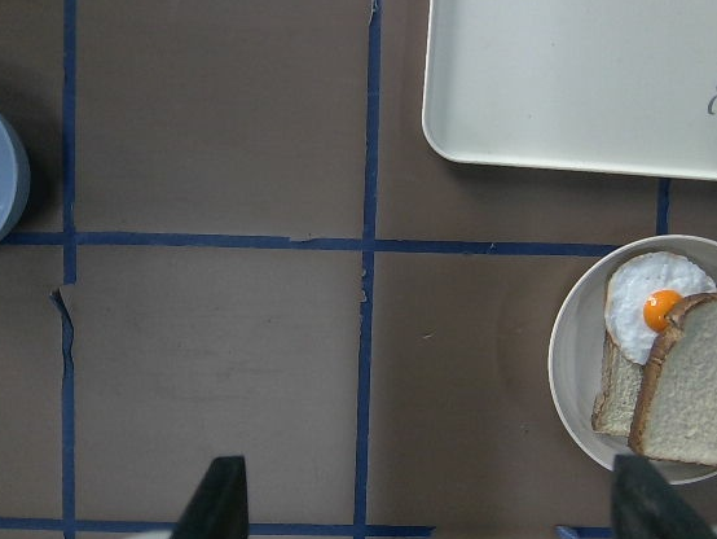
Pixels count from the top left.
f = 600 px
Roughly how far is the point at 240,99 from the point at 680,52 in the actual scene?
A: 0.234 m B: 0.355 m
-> B
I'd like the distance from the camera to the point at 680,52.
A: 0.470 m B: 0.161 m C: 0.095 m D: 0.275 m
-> A
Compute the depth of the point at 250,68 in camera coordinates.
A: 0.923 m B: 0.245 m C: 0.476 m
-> C
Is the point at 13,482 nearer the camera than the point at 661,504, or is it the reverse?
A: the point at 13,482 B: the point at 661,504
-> B
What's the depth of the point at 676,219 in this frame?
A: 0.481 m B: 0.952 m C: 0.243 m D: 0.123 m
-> A
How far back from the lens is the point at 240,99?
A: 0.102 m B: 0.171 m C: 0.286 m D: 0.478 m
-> D
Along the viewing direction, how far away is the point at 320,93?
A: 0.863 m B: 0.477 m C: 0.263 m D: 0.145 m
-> B
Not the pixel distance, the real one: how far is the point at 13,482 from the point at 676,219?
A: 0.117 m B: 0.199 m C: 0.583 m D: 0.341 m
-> C
